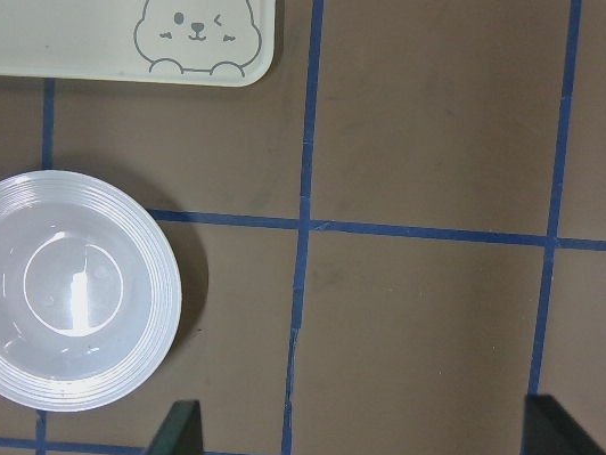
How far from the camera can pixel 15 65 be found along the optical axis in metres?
0.495

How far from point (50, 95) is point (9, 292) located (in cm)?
18.9

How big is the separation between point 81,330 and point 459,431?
38.5 cm

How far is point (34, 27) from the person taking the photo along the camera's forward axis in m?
0.490

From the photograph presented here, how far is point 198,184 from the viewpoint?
19.92 inches

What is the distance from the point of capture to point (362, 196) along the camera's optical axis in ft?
1.651

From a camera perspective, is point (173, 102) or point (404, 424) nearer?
point (173, 102)

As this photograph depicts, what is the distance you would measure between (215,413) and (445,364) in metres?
0.233

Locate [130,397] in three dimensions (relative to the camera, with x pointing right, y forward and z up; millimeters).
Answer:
(-171, 532, -168)

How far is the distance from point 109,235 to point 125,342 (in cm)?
10.2

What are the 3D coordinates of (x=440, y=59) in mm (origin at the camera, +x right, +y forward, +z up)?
(127, 486, 156)

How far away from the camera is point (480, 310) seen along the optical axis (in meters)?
0.513

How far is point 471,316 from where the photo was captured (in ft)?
1.687

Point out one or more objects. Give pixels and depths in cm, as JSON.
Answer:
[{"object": "white round plate", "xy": [62, 291], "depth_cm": 51.5}, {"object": "cream tray", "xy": [68, 14], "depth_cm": 48.8}]

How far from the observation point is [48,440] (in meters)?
0.541

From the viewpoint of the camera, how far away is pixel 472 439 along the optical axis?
0.529m
